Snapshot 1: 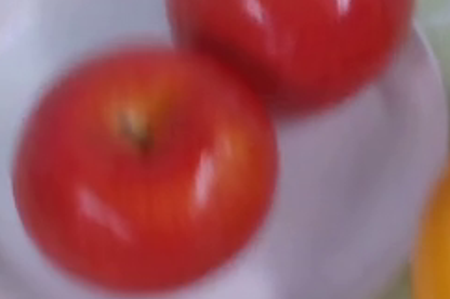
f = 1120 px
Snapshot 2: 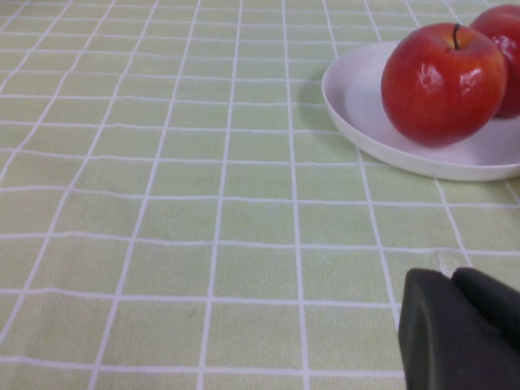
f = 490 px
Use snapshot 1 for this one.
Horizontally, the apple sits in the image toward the left.
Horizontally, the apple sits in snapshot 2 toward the right.
